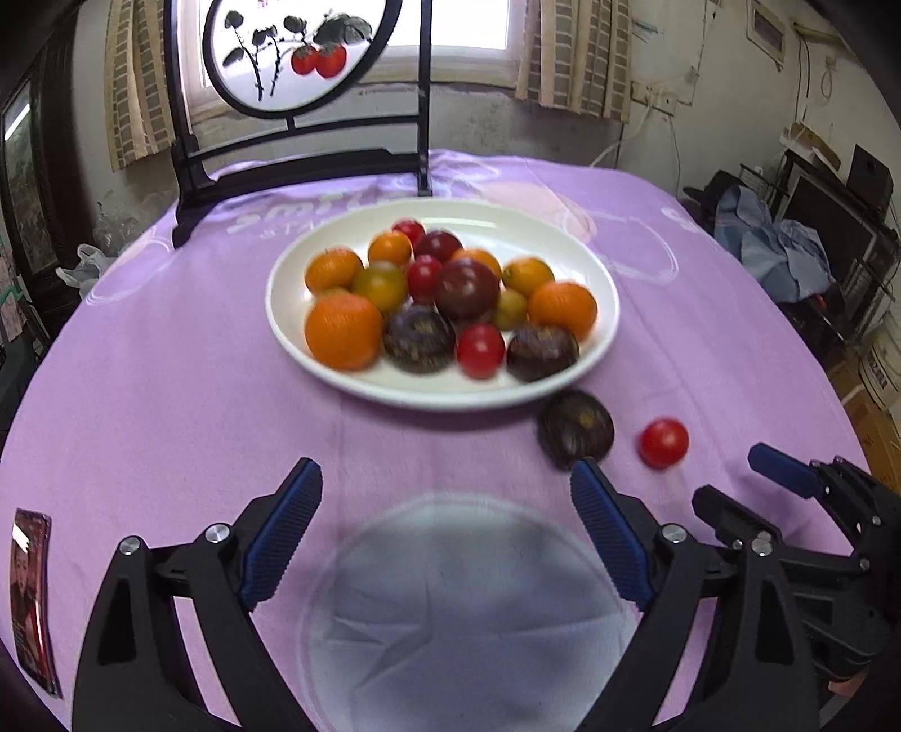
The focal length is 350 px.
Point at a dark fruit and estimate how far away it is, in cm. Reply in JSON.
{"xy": [539, 352], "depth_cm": 18.1}
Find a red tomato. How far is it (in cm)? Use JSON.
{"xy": [664, 438], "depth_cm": 16.2}
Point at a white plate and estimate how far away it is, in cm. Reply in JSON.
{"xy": [511, 235], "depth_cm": 30.8}
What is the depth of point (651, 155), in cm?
87.1
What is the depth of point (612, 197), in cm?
41.4
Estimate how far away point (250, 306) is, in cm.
25.1
